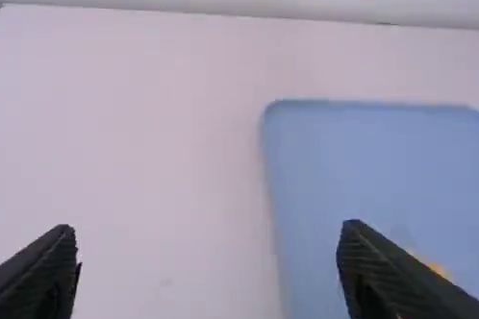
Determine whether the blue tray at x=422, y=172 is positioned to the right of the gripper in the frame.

yep

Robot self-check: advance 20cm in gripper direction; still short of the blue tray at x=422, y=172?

yep

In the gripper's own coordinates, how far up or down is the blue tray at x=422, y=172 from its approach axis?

15.1cm down

